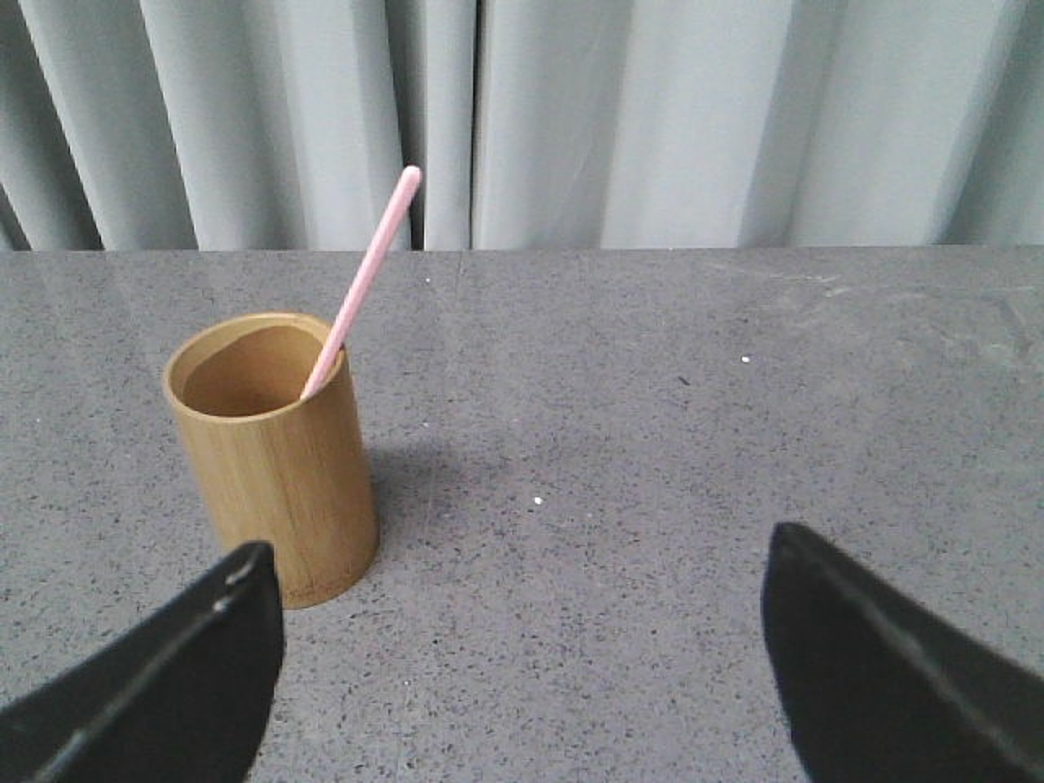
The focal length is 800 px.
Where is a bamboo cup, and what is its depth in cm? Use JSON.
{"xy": [278, 460], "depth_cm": 34.8}
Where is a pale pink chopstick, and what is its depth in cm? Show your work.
Position in the image: (408, 186)
Endpoints: (306, 397), (416, 167)
Apparent size = √((416 − 306)² + (397 − 167)²) = 255 px
Actual size ≈ 11.1 cm
Distance from the camera = focal length × actual size ÷ apparent size = 800 × 11.1 ÷ 255 = 34.8 cm
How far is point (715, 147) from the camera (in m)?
0.667
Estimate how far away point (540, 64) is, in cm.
62.7
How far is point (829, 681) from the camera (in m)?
0.094
